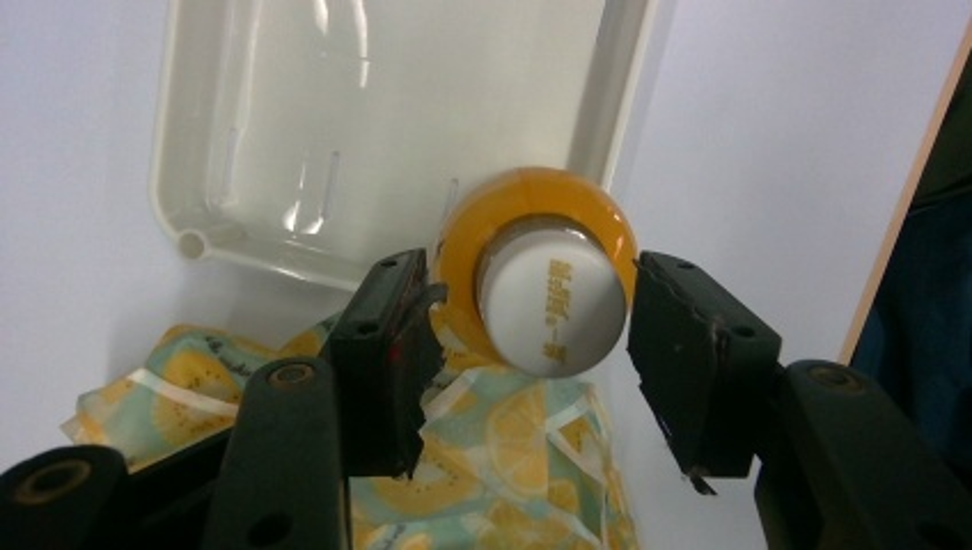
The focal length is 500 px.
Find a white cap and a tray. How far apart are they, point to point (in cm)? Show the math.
White cap: pixel (551, 292), depth ≈ 9.0 cm
Tray: pixel (349, 108), depth ≈ 25.3 cm
Gap across the image ≈ 12.0 cm
Depth gap = 25.3 − 9.0 = 16.3 cm
Total distance = √(gap across the image² + depth gap²) = √(12.0² + 16.3²) = 20.2 cm
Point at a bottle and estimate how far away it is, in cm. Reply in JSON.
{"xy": [535, 250], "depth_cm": 8.8}
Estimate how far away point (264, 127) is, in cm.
25.6
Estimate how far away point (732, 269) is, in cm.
26.8
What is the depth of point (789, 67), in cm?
24.8
